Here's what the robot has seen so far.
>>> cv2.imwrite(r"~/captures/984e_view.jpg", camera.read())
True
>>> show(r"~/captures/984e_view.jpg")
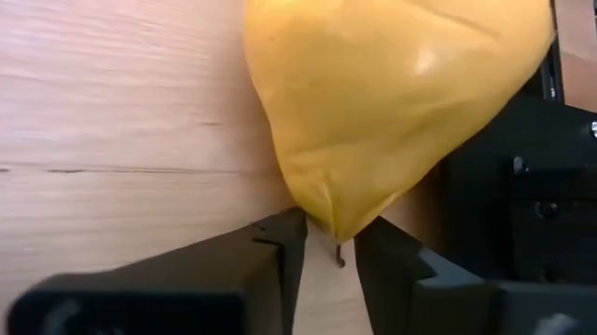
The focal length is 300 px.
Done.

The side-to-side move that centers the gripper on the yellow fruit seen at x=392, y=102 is 0.01 m to the right.
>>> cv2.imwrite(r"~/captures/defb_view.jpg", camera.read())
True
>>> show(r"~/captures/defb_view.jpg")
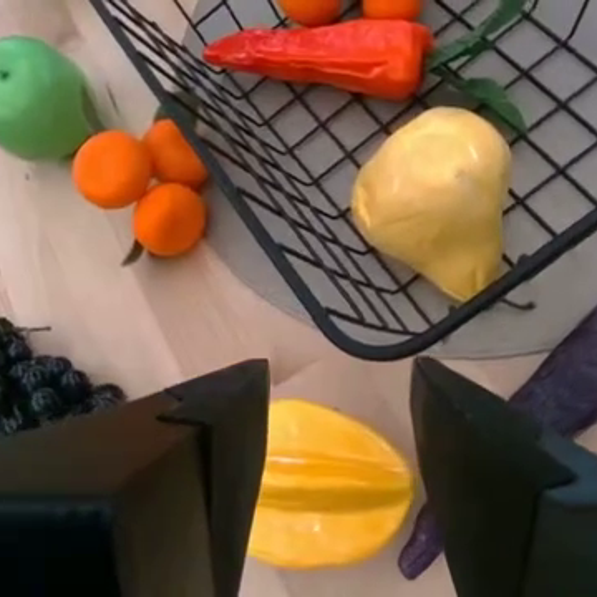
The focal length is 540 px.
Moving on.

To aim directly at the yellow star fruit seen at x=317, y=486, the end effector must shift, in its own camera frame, down.
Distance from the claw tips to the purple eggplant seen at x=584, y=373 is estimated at 0.15 m.
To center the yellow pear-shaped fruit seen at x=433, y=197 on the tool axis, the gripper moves 0.05 m to the right and 0.02 m up.
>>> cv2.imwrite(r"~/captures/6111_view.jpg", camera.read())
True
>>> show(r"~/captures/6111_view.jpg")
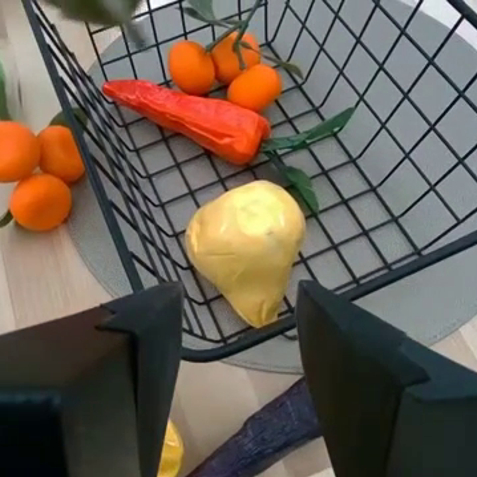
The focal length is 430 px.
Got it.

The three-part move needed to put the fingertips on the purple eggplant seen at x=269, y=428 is 0.03 m to the right, 0.13 m down and 0.09 m forward.
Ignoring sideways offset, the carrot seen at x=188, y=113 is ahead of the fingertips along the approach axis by 0.25 m.
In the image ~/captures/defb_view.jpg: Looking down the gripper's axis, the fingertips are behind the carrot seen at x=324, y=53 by 0.23 m.
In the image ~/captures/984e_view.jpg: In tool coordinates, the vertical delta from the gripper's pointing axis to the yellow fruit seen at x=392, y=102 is 0.05 m up.
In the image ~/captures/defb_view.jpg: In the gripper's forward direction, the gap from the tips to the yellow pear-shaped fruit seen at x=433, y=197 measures 0.12 m.
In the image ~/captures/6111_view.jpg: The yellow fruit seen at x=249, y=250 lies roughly 0.13 m from the fingertips.
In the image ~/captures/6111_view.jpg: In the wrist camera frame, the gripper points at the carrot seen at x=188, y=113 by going up.
